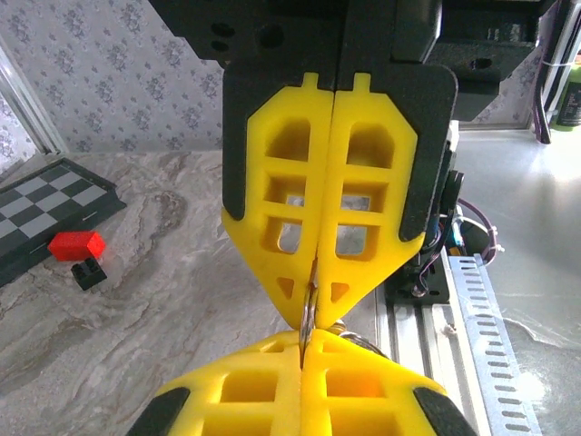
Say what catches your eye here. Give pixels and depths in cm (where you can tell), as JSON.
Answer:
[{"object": "checkerboard", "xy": [45, 204], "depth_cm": 54.2}, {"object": "keyring", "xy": [308, 323]}, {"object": "red block", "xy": [76, 245], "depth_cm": 48.1}]

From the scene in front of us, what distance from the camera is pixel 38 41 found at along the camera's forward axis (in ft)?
2.25

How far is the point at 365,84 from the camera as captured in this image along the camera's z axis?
0.255 feet

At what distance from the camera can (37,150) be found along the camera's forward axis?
810 millimetres

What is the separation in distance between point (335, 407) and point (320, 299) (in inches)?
1.42

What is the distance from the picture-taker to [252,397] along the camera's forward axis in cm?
7.3

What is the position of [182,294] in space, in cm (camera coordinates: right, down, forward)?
(-13.9, 9.3, 43.7)

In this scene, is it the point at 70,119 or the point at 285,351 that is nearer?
the point at 285,351

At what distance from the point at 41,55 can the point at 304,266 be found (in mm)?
866

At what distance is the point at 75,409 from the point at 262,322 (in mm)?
199

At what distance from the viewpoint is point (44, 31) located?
0.67 metres

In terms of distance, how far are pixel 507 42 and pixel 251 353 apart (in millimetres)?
102

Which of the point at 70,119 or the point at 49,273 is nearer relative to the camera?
the point at 49,273

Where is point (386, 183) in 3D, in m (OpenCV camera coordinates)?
(0.021, -0.008, 0.084)

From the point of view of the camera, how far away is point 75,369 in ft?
1.23

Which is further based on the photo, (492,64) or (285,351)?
(492,64)

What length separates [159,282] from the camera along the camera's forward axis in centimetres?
45.5

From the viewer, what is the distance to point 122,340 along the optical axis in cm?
39.7
